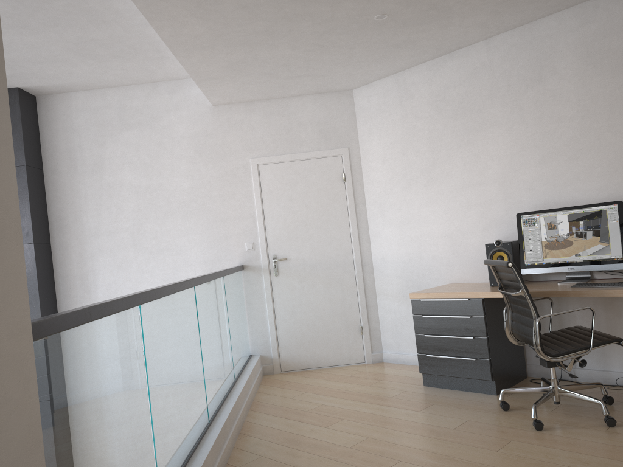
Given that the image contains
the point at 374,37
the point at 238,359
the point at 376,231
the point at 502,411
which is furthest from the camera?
the point at 376,231

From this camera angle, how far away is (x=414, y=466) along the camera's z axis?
284 cm

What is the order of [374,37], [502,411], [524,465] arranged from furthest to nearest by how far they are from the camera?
[374,37]
[502,411]
[524,465]

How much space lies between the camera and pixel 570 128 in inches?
154

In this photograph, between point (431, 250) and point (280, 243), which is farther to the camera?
point (280, 243)

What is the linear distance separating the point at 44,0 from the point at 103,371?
2.80 metres

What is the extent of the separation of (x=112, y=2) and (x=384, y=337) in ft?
12.0

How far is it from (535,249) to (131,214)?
372cm

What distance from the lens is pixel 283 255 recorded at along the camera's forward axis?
5.32 metres

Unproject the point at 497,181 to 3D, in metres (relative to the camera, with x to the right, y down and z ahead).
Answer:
(1.50, -0.42, 4.33)

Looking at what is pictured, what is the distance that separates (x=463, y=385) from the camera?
4.05m

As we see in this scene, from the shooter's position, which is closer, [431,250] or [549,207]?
[549,207]

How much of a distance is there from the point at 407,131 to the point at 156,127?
2461 millimetres

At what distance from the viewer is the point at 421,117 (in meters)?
4.79

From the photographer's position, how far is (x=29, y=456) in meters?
1.20

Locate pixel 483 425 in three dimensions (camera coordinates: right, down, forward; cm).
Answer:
(106, 118, 330)

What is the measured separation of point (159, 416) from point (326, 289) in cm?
305

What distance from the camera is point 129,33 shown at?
4.16 m

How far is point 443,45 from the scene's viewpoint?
435 cm

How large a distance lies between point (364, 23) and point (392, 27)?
0.25 metres

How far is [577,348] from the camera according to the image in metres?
3.16

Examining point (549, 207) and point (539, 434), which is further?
point (549, 207)

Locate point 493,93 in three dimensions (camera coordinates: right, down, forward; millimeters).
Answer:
(1450, -1119, 4307)
